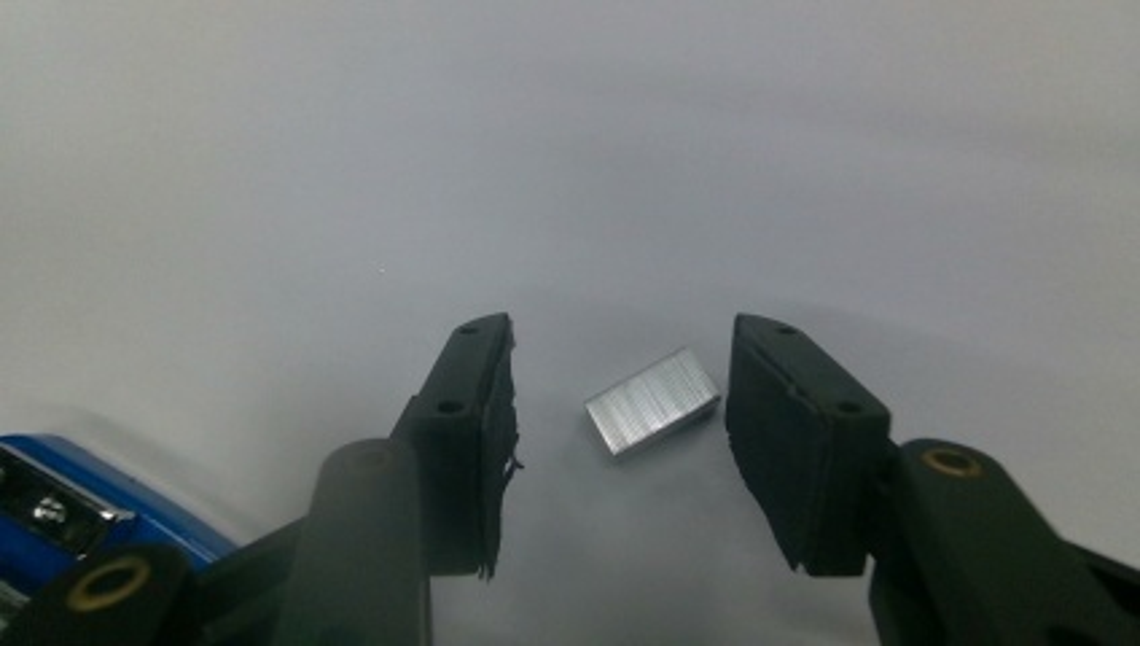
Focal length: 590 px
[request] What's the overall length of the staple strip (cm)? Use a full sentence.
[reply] The longest visible dimension of the staple strip is 2 centimeters.
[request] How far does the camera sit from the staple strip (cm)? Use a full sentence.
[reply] From where the picture was taken, the staple strip is about 11 centimeters away.
